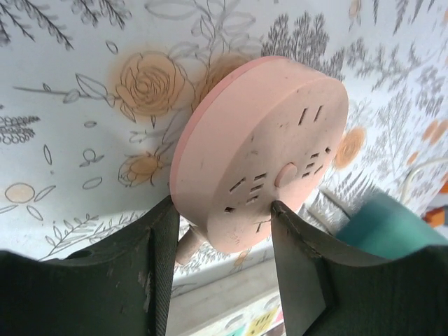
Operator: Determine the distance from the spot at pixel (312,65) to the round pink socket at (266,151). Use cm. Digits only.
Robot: 8.0
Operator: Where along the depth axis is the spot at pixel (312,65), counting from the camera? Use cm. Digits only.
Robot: 15.9
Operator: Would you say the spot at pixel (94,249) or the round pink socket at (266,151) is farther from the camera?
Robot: round pink socket at (266,151)
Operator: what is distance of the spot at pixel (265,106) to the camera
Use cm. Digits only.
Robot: 10.0
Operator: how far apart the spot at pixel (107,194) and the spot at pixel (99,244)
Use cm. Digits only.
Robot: 4.6
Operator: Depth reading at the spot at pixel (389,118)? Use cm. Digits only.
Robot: 25.2
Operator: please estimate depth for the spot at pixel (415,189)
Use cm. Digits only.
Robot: 43.7
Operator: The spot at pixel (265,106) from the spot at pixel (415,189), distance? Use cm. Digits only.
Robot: 45.2
